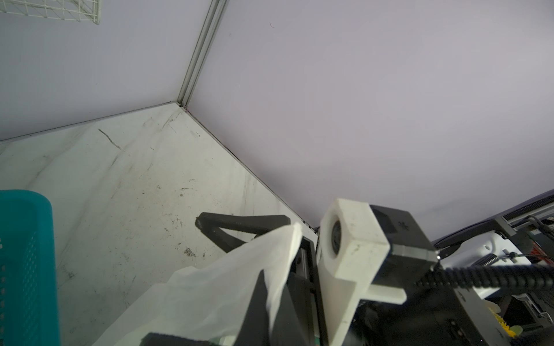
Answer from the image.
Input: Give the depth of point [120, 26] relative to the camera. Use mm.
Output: Somewhere near 413 mm.
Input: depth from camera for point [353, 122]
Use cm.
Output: Estimated at 59.5 cm.
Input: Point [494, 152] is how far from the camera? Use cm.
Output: Maybe 50.9 cm.
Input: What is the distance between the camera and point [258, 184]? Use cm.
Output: It's 71.3 cm away.
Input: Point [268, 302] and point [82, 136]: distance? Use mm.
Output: Around 585 mm.
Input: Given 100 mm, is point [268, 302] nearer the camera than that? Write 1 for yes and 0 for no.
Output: 1
